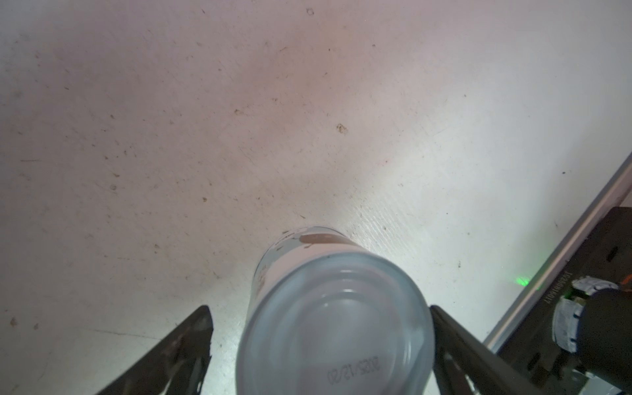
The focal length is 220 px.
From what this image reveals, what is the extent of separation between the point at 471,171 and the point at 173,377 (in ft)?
0.661

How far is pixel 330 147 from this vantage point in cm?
14.2

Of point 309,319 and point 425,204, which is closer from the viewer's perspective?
point 309,319

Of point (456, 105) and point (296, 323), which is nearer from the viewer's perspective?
point (296, 323)

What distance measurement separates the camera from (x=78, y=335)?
11.5 cm

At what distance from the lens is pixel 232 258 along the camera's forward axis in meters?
0.130

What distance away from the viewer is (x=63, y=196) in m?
0.113

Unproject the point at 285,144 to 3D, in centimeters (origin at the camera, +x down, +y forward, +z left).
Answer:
(-2.8, 13.6, 2.0)

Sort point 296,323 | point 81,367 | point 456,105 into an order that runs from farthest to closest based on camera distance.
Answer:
point 456,105 → point 81,367 → point 296,323

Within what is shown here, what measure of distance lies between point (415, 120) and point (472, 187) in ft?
0.216

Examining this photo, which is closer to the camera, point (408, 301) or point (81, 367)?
point (408, 301)

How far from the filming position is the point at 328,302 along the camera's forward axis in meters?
0.079

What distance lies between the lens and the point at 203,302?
0.417ft

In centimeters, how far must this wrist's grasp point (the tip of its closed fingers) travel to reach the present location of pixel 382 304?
3.0

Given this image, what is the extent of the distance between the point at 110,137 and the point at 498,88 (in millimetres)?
260

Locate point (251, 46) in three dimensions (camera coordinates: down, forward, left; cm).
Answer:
(-8.2, 13.2, 4.0)

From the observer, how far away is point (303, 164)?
139 mm

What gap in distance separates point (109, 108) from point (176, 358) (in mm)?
121

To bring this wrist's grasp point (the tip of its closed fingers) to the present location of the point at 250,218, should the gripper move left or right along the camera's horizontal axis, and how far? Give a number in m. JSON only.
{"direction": "left", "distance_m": 0.040}

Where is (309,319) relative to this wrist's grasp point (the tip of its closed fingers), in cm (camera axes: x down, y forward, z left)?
(-0.9, -1.6, 0.2)

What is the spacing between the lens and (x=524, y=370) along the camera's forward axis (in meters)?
0.163

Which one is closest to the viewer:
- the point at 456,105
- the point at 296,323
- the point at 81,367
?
the point at 296,323

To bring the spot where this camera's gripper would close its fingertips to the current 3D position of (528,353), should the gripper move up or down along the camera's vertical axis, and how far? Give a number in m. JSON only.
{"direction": "down", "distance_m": 0.060}

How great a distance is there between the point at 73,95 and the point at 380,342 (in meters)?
0.182

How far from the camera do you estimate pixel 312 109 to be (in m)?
0.140

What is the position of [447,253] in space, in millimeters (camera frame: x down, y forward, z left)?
(41, 161, -94)

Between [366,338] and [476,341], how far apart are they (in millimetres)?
36
